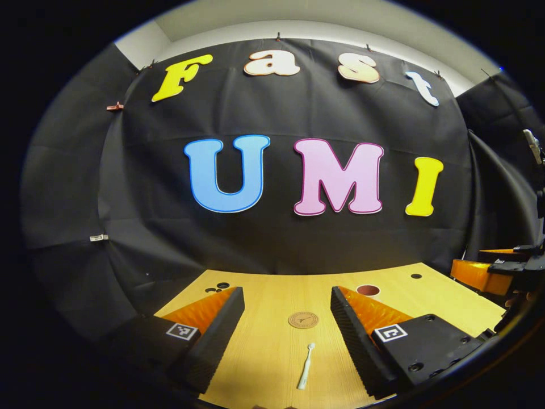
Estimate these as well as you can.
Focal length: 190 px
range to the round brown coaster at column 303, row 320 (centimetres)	43.1
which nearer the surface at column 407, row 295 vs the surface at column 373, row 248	surface at column 407, row 295
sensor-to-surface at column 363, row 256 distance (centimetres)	69.7
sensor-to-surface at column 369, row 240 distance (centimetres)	67.8
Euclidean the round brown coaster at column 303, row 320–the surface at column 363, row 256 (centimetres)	43.2
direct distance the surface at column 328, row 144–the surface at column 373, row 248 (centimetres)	53.6
